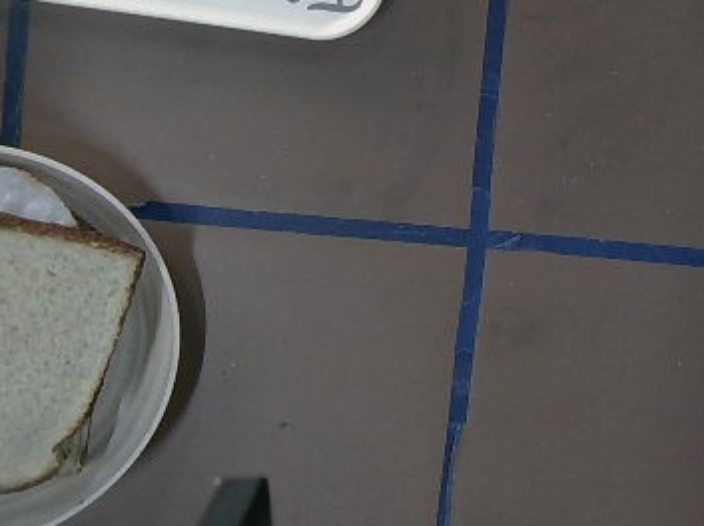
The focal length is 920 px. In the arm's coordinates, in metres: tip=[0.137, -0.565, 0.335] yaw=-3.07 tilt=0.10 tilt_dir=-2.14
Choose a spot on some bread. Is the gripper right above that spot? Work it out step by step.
Bread: pixel (2, 307)
Where the gripper would land: (467, 258)
Error right in the picture ≈ -0.234 m
Error up in the picture ≈ -0.015 m
Picture right, in the arm's axes = (cos(yaw), sin(yaw)) = (cos(-3.07), sin(-3.07)) = (-0.997, -0.072)
Picture up, in the arm's axes = (-sin(yaw), cos(yaw)) = (0.072, -0.997)
Move = error right * picture right + error up * picture up = -0.234 * (-0.997, -0.072) + (-0.015) * (0.072, -0.997) = (0.232, 0.032) m
New position = tip + move = (0.137, -0.565) + (0.232, 0.032) = (0.369, -0.533) m
Length of the move = sqrt(0.232^2 + 0.032^2) = 0.234 m
Lined up (within 0.02 m)? 0.234 >= 0.02, so no
